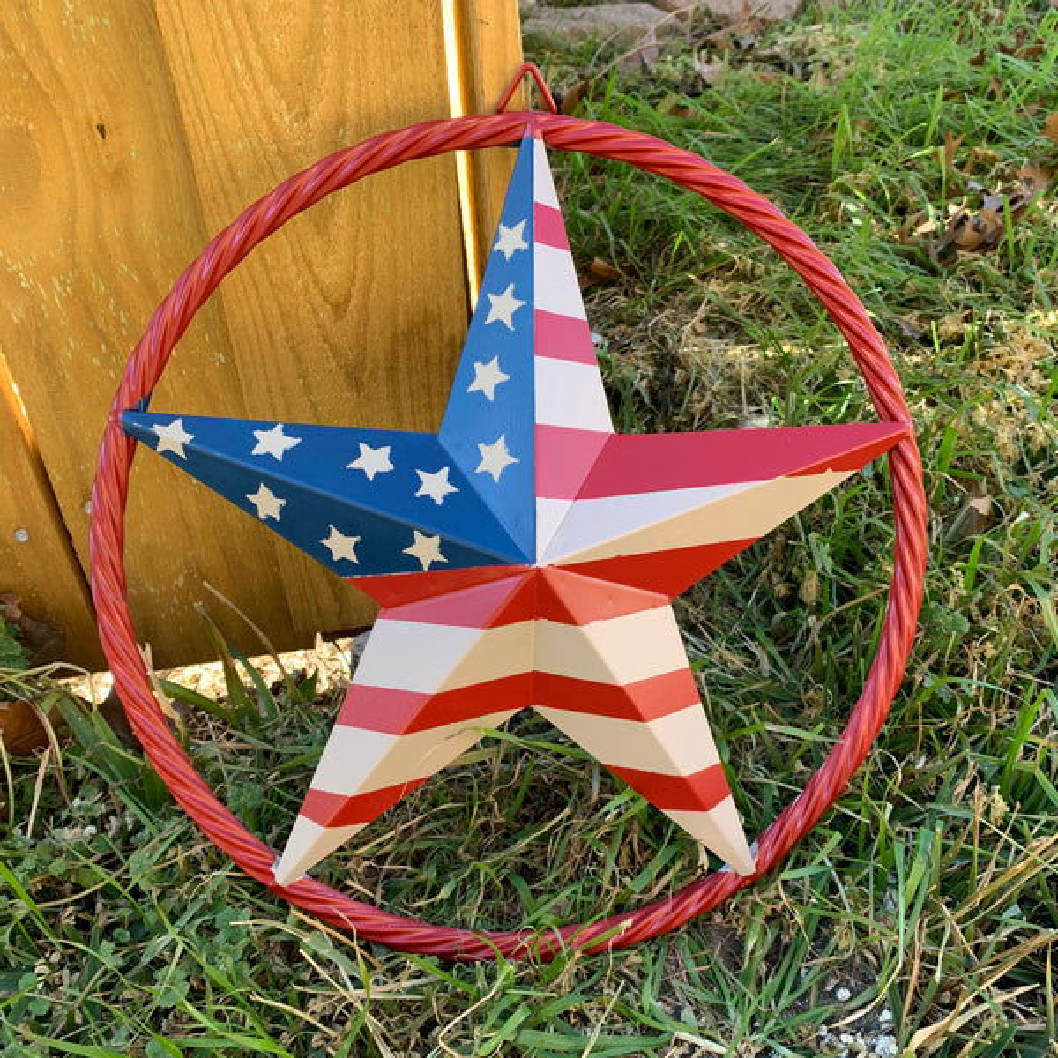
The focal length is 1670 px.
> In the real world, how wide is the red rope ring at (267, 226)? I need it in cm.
About 59.8 centimeters.
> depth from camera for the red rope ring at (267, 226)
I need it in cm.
About 120.3 centimeters.
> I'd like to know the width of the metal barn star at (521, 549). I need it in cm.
About 53.7 centimeters.
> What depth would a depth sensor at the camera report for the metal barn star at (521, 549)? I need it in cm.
About 113.6 centimeters.
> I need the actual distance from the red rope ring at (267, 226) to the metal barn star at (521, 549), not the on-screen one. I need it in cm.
About 30.3 centimeters.
